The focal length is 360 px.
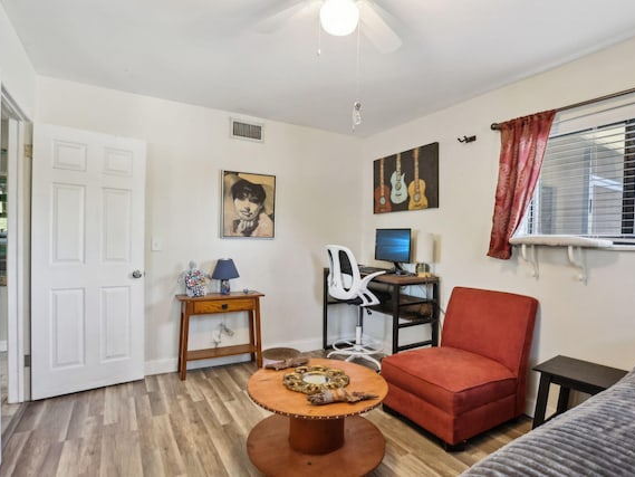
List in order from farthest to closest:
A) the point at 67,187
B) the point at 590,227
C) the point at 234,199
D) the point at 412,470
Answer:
the point at 234,199 > the point at 67,187 > the point at 590,227 > the point at 412,470

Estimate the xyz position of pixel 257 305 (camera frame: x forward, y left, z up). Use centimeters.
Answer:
(327, 55, -61)

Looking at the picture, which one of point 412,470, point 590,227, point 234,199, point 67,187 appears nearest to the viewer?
point 412,470

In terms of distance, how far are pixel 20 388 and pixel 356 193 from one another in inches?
135

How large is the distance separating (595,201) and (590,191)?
72 mm

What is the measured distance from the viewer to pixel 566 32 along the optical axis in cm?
196

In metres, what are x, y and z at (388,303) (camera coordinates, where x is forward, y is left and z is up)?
(3.42, -0.70, -0.63)

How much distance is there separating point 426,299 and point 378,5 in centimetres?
233

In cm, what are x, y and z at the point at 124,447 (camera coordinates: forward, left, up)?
(206, 109, -118)

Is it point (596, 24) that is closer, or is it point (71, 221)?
point (596, 24)

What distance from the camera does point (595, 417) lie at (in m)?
0.98

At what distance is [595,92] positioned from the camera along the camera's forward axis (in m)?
2.15

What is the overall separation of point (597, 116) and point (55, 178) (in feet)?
12.2

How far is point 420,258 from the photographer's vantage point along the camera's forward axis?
10.6 ft

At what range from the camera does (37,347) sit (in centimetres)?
263

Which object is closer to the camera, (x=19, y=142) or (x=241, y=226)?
(x=19, y=142)

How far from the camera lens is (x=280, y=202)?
3736 millimetres

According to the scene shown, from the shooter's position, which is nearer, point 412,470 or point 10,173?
point 412,470

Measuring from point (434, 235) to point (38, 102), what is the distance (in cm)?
339

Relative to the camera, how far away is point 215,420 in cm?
236

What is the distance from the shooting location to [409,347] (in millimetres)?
3090

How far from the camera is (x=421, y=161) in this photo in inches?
134

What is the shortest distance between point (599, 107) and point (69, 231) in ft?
12.3
